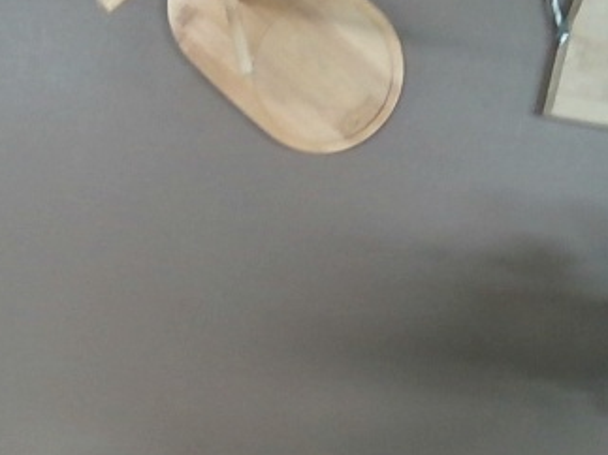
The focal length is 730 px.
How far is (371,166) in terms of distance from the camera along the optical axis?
0.658 metres

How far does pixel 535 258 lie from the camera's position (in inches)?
27.33

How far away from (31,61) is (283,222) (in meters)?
0.259

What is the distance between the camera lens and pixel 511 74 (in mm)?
666

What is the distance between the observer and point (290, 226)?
654mm

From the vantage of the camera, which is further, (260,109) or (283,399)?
(283,399)

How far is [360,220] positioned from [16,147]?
1.015ft

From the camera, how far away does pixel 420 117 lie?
659 millimetres

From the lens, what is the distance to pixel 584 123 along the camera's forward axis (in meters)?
0.673

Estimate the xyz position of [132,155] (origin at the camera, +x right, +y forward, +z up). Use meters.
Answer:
(-0.150, 0.623, 0.063)

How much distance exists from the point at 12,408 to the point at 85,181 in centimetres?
22.2

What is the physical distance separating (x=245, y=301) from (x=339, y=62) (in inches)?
8.81

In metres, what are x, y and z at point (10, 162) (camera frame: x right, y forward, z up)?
(-0.255, 0.608, 0.057)

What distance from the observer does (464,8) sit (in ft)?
2.136

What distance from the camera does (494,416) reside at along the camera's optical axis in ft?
2.330

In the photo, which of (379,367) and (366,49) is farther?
(379,367)

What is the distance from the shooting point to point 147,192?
24.82 inches

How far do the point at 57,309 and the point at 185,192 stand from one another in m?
0.156

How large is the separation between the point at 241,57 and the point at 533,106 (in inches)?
11.01

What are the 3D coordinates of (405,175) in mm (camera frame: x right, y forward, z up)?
(87, 664, 45)
